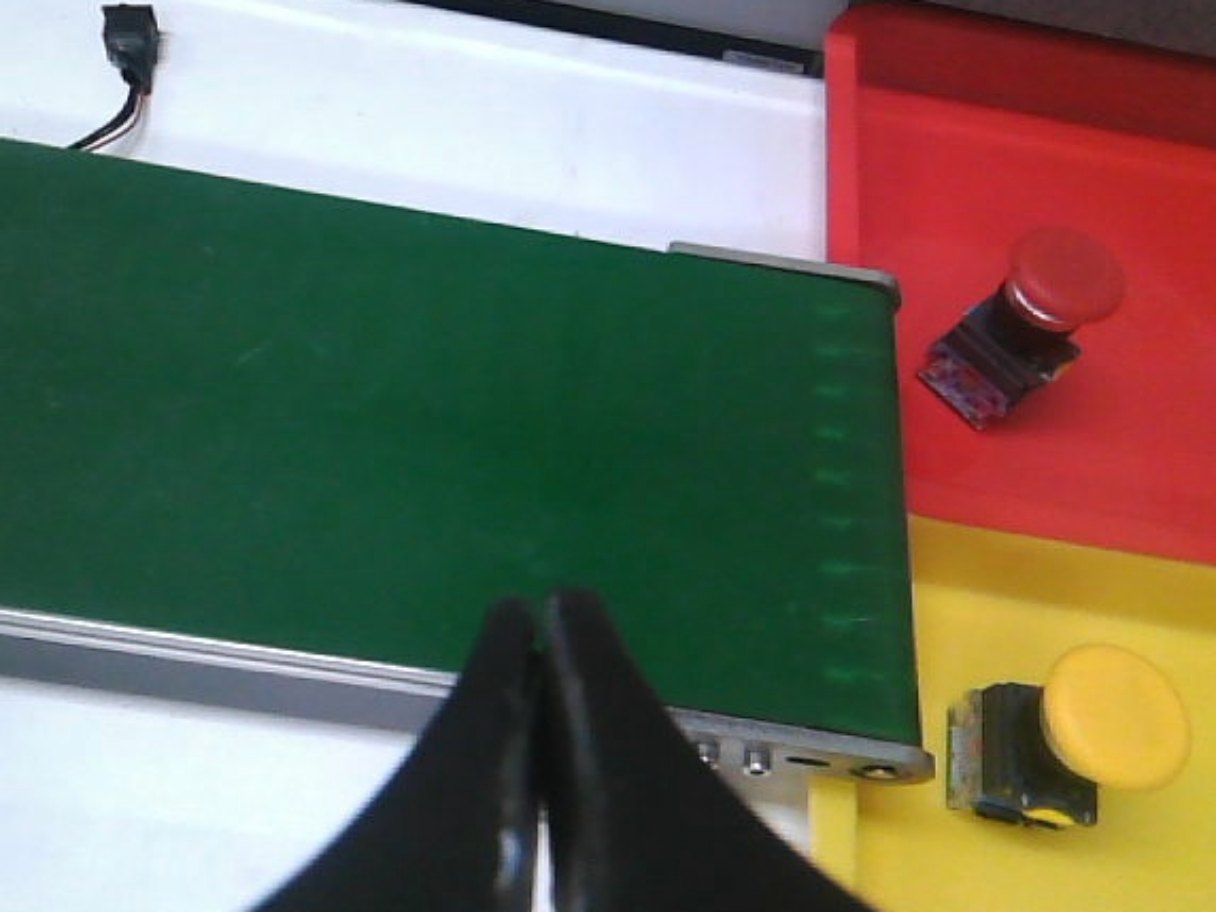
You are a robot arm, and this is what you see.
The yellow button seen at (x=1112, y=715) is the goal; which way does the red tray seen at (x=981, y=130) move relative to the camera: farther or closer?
Closer
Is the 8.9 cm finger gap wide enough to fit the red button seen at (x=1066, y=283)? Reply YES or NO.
YES
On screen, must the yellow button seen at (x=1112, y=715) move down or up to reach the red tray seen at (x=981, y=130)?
Up
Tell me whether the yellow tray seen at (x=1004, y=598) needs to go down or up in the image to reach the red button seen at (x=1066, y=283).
Up
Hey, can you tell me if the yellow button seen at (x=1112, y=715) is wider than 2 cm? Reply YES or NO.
YES
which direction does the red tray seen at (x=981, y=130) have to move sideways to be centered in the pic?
Left
